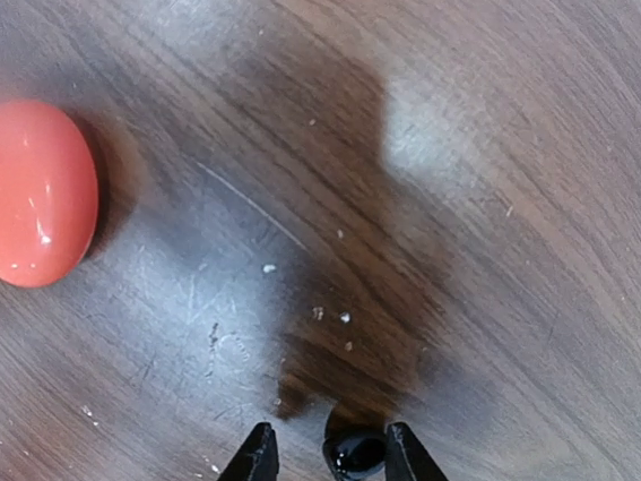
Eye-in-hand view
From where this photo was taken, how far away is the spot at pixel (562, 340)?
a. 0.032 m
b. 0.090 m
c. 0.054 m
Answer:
b. 0.090 m
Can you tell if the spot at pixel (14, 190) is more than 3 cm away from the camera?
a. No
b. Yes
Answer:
b. Yes
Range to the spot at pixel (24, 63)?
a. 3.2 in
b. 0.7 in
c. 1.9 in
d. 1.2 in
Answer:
a. 3.2 in
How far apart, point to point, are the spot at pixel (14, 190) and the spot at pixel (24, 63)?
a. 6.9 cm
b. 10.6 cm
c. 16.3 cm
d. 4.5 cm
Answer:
d. 4.5 cm
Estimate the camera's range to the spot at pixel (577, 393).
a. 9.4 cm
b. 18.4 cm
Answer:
a. 9.4 cm
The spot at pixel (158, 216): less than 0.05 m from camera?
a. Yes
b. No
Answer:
b. No
